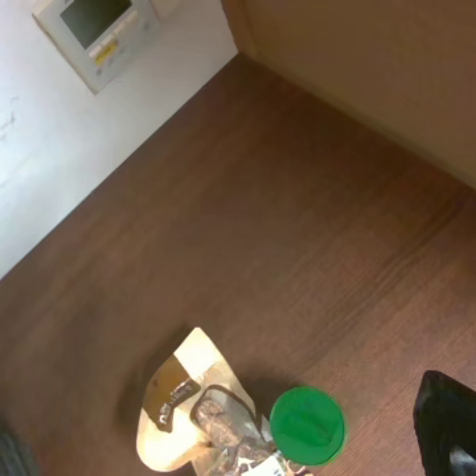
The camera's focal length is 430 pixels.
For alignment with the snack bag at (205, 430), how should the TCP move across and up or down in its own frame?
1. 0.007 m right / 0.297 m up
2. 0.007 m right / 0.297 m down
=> 2.
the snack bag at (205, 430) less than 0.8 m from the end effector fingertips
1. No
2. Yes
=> 2.
